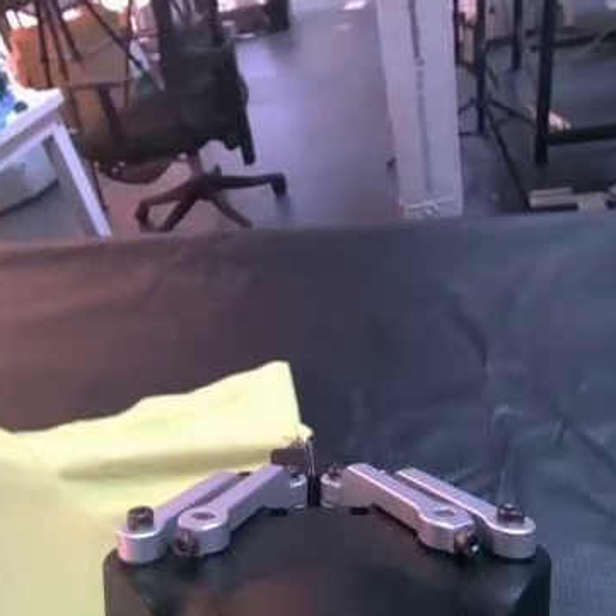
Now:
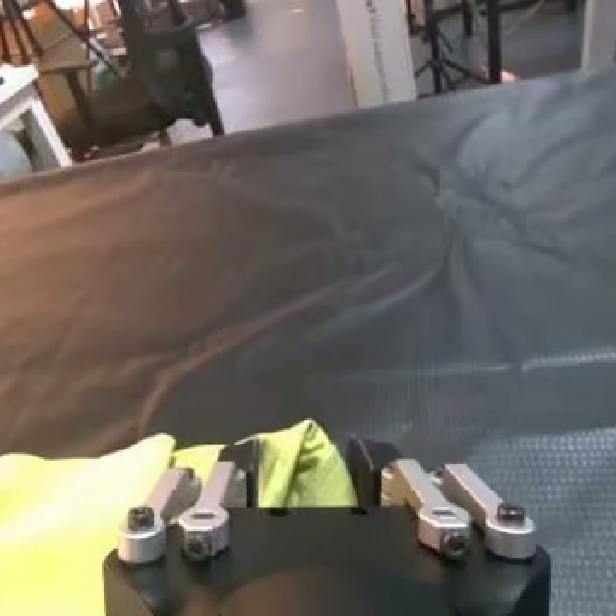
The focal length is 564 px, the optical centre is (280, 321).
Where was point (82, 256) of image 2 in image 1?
[59, 381]
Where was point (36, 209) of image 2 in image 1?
[24, 295]
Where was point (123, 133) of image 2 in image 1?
[152, 153]
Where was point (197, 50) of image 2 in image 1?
[234, 70]
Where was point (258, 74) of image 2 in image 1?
[296, 91]
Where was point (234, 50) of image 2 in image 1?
[275, 64]
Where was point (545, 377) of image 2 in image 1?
out of view
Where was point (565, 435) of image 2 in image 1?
out of view
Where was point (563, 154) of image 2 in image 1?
out of view
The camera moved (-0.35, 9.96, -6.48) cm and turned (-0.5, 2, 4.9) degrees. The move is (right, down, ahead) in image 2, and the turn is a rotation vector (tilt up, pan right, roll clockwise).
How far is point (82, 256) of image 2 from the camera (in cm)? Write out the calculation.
Match in image 1: (59, 381)
Lens distortion: small
With the camera's turn undone = (59, 381) rotated by (0.5, -2, -4.9) degrees = (42, 397)
Disparity in y = 397 − 256 = 141 px
Pixels from centre = 397 − 321 = 76 px
Depth = (focal length × move down − pixels from centre × move ahead) ÷ disparity = (564 × 9.96 − 76 × (-6.48)) ÷ 141 = (5617.44 − (-492.48)) ÷ 141 = 6109.92 ÷ 141 = 43.3 cm
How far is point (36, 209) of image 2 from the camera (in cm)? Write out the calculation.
Match in image 1: (24, 295)
Lens distortion: small
With the camera's turn undone = (24, 295) rotated by (0.5, -2, -4.9) degrees = (-2, 313)
Disparity in y = 313 − 209 = 104 px
Pixels from centre = 313 − 321 = -8 px
Depth = (focal length × move down − pixels from centre × move ahead) ÷ disparity = (564 × 9.96 − (-8) × (-6.48)) ÷ 104 = (5617.44 − 51.84) ÷ 104 = 5565.6 ÷ 104 = 53.5 cm
